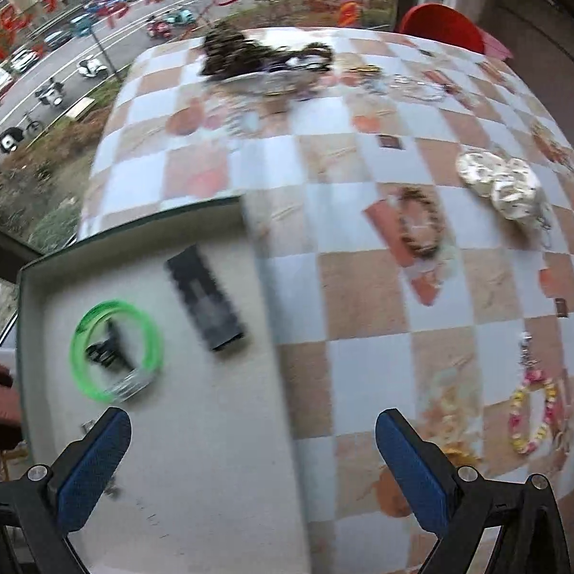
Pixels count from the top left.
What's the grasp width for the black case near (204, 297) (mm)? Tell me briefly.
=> It measures about 29 millimetres.
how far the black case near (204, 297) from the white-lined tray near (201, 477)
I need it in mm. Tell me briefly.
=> About 129 millimetres, straight-line.
